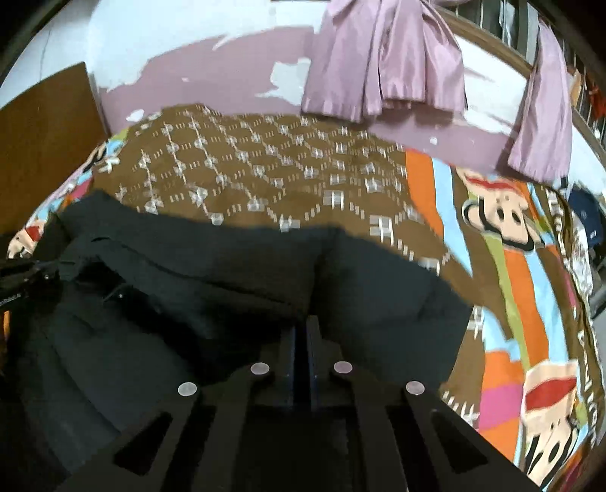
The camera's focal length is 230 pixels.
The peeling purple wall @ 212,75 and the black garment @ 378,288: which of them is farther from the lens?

The peeling purple wall

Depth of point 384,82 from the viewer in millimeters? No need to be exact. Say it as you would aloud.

Four hundred forty-six millimetres

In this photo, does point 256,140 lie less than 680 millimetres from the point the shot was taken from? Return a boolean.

True

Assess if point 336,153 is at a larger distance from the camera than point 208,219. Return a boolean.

True

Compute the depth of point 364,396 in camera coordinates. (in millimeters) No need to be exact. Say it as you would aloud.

Sixty-three millimetres

